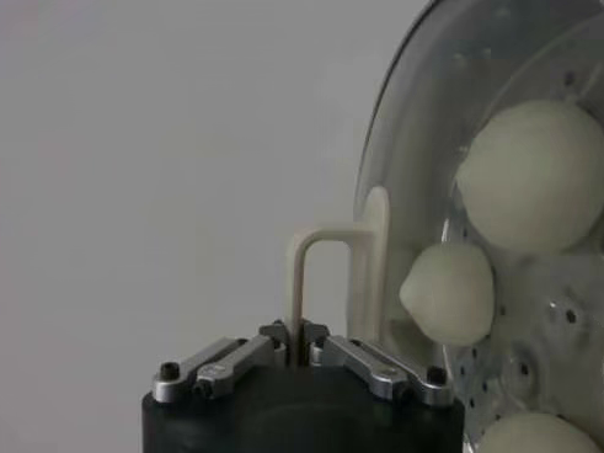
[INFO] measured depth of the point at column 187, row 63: 19.6 inches
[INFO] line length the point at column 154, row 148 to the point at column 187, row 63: 4.5 inches
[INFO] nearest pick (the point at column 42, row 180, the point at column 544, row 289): the point at column 544, row 289
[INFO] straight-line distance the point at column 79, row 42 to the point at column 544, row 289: 21.4 inches
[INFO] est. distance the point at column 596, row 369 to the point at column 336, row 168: 14.7 inches
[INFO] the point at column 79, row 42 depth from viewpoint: 18.8 inches
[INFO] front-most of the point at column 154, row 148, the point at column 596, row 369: the point at column 596, row 369
